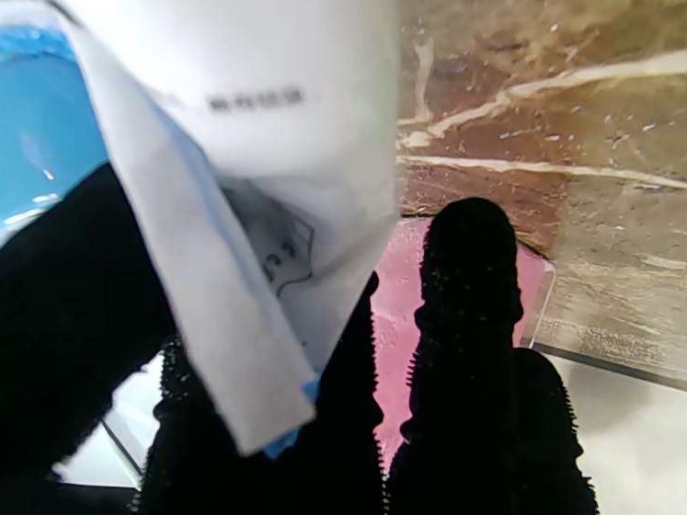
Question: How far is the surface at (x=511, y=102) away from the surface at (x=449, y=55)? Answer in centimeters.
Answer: It's about 2.0cm.

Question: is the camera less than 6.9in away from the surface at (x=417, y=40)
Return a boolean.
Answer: True

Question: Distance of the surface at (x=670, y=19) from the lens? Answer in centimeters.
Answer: 8.3cm.

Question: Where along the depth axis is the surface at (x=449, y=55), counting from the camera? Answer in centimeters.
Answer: Estimated at 10.9cm.

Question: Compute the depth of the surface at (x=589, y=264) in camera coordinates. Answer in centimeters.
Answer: Around 22.1cm.

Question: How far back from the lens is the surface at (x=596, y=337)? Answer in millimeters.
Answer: The surface at (x=596, y=337) sits about 402mm away.

